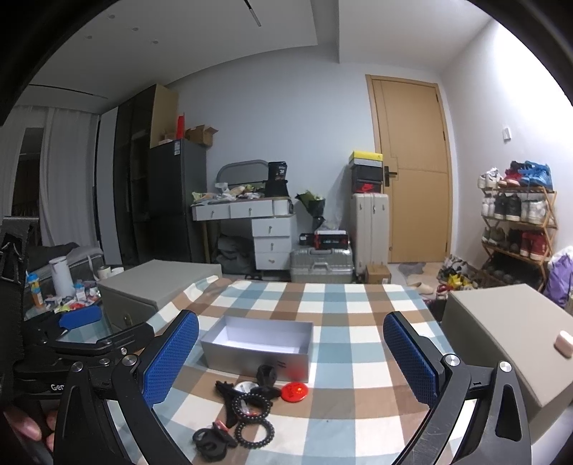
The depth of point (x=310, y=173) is 216.9cm.
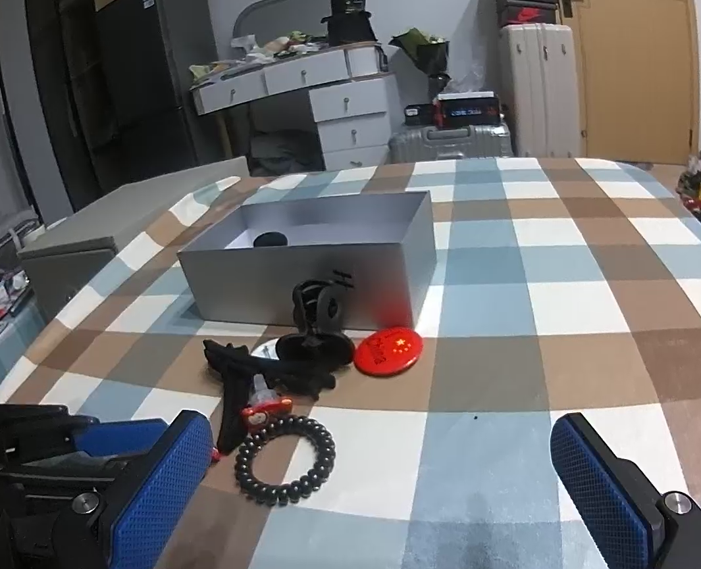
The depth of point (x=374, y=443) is 19.0cm.
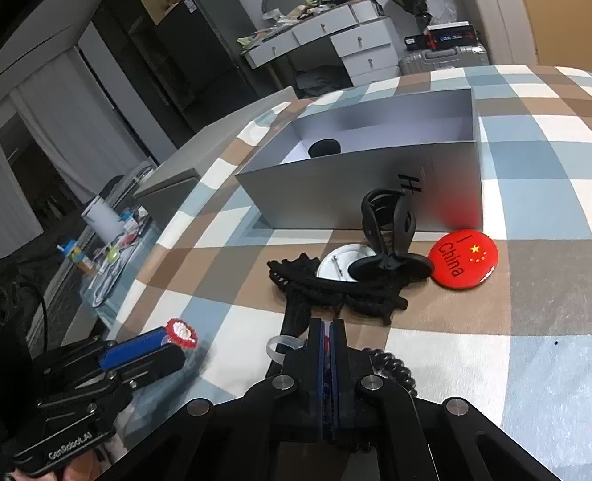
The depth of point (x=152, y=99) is 224.6cm.
